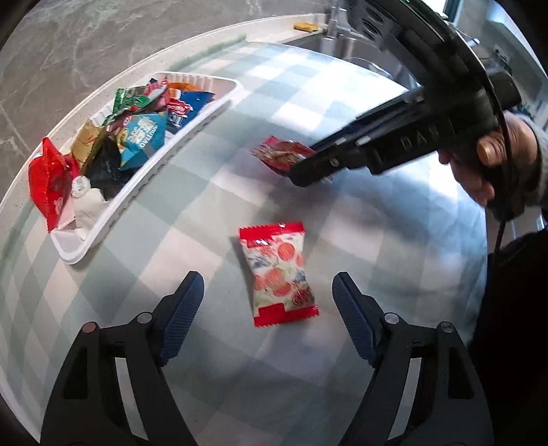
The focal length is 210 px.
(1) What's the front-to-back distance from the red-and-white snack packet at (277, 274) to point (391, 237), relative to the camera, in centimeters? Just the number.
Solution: 3.1
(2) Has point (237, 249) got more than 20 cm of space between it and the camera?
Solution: no
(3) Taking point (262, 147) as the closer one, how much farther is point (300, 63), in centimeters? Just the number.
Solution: 15.8
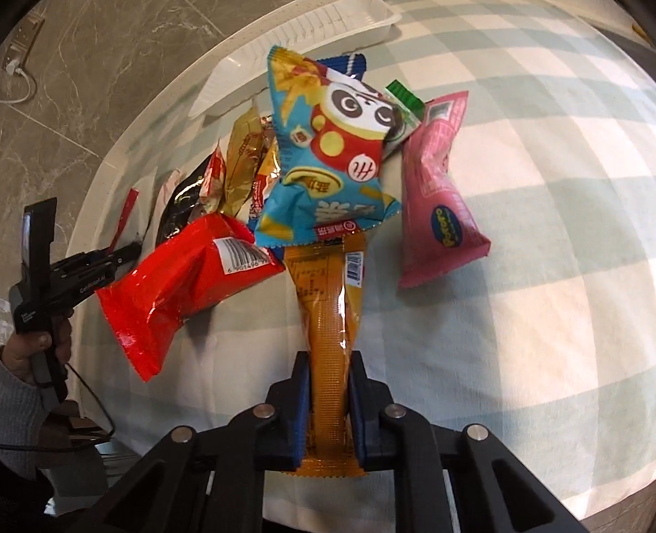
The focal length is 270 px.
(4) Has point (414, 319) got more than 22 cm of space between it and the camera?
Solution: no
